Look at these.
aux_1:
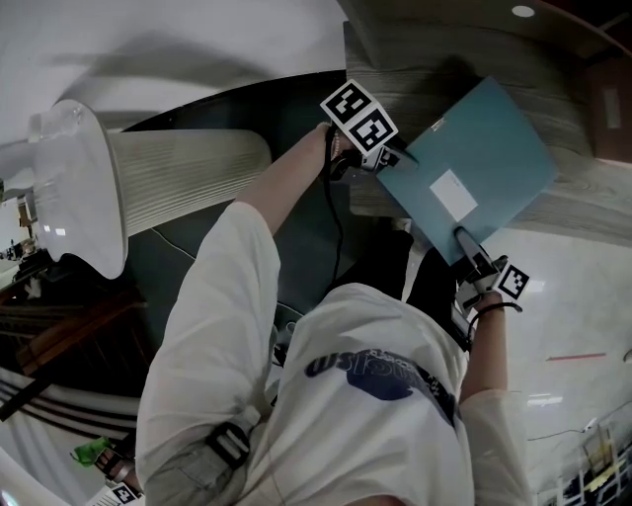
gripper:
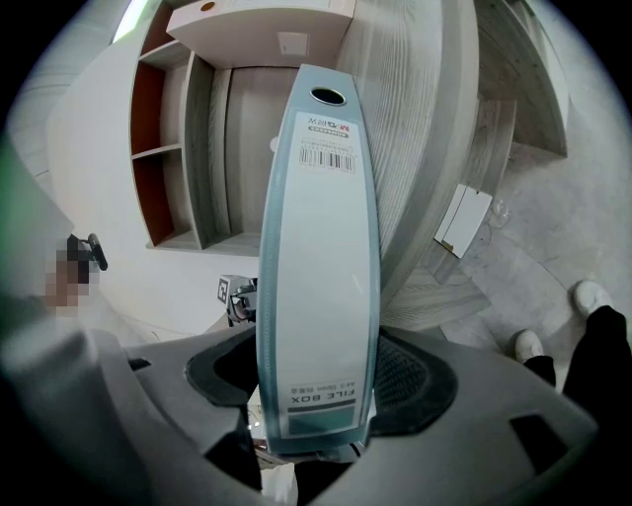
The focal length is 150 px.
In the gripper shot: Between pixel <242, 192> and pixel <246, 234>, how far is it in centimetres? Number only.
15.0
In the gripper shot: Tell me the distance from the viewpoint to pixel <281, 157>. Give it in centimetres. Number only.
6.7
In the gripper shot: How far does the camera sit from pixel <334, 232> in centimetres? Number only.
6.7
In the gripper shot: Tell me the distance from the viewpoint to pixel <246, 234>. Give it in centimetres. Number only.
50.8
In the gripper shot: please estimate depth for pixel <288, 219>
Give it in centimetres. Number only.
6.4
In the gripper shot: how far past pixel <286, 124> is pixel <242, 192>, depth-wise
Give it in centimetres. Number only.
37.9
